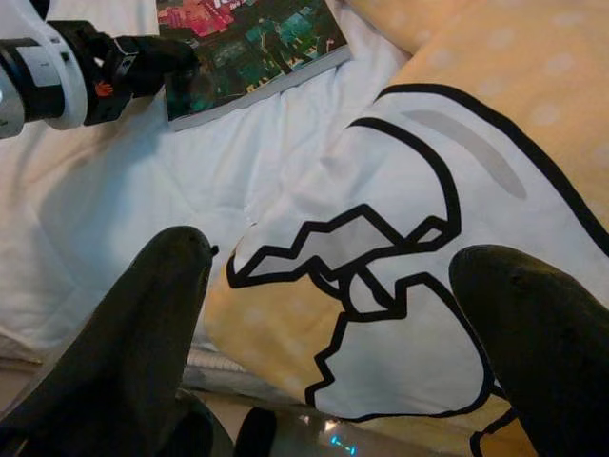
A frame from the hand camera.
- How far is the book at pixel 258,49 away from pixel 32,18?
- Approx. 5.8 in
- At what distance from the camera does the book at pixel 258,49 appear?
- Approx. 11.9 in
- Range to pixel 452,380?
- Approx. 8.2 in
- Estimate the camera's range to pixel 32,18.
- Approx. 9.3 in
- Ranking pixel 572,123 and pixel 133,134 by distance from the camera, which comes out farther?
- Pixel 133,134
